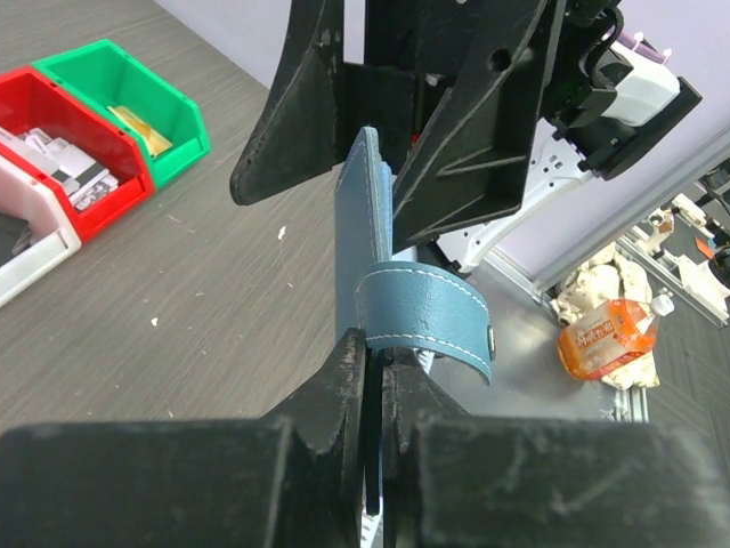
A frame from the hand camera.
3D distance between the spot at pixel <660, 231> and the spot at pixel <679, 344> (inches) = 98.1
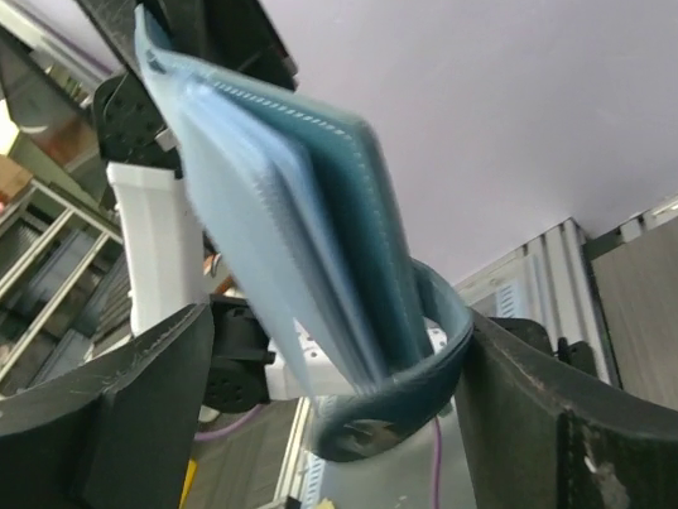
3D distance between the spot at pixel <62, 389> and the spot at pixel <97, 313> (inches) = 166.0
